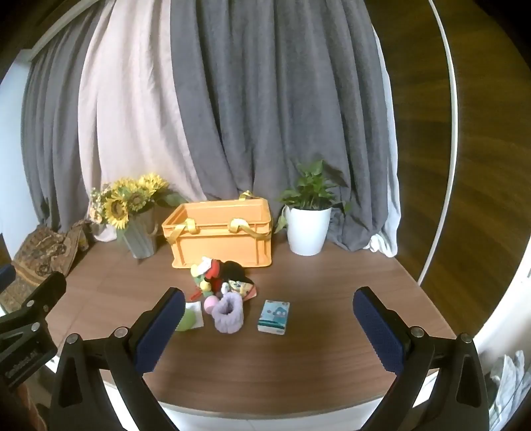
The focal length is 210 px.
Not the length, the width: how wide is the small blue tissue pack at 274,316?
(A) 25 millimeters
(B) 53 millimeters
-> B
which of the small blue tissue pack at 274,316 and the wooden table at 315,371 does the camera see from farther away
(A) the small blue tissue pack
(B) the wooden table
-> A
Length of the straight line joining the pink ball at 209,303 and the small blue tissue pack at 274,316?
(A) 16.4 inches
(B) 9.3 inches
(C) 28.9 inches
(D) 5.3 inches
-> D
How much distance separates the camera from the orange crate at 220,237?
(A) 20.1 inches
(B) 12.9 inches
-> A
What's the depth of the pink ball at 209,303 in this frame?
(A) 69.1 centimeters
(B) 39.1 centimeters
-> B
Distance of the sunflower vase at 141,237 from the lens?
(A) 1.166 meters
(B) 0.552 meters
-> B
